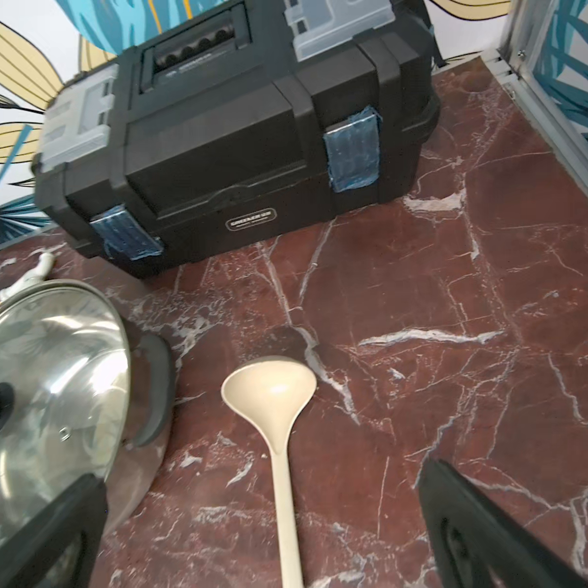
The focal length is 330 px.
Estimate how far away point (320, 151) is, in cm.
30.8
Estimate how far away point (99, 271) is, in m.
0.519
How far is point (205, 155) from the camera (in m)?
0.306
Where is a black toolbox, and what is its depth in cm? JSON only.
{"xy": [231, 137], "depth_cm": 29.5}
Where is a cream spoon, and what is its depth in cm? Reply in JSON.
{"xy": [280, 458], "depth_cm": 32.1}
